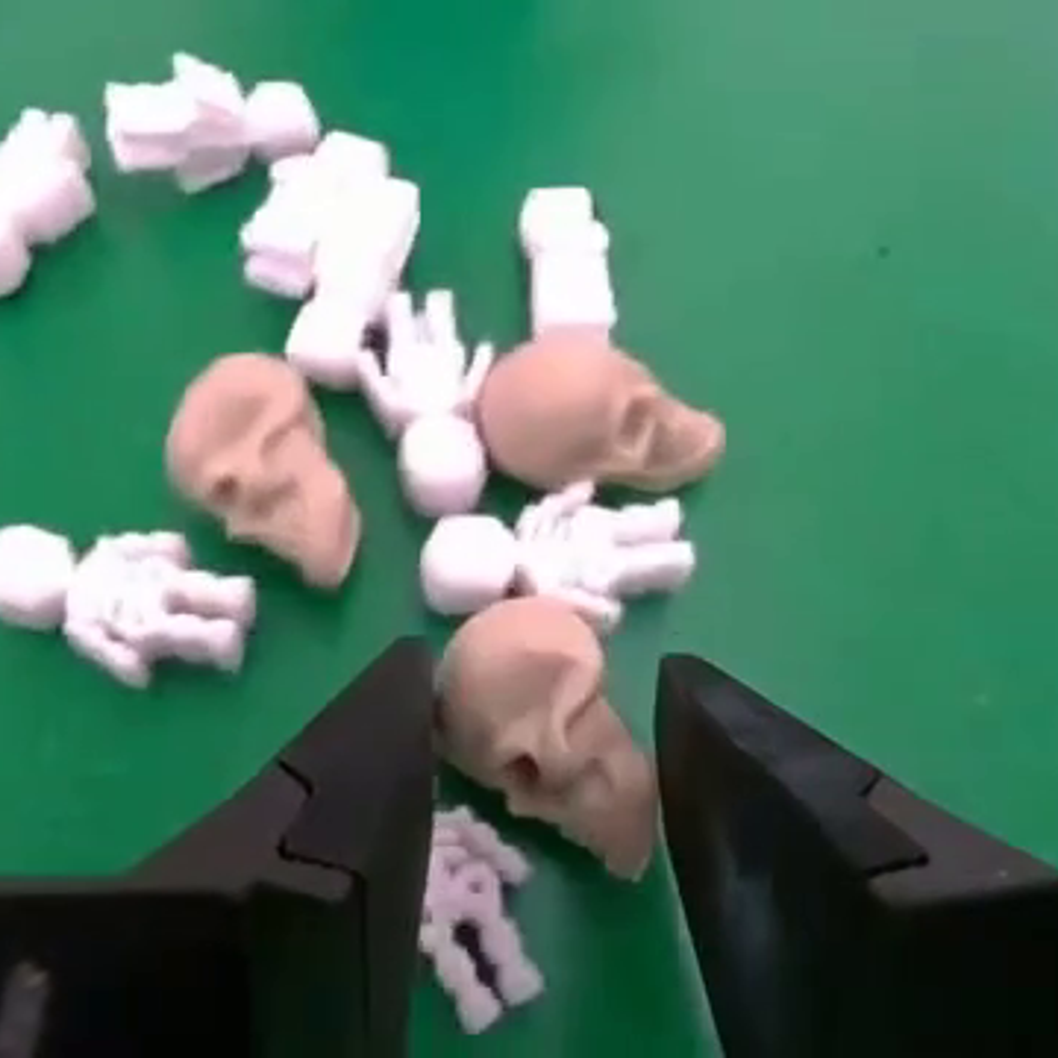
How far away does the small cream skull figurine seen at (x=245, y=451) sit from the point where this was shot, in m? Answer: 0.123 meters
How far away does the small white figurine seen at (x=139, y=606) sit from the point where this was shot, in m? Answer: 0.118 meters
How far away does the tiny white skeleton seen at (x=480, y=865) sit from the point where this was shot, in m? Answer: 0.109 meters
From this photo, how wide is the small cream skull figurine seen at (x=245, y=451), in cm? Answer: 1.9 centimeters
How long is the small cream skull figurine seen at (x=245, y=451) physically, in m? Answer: 0.030 meters
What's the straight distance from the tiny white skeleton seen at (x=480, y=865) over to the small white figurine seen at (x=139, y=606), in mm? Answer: 52 millimeters
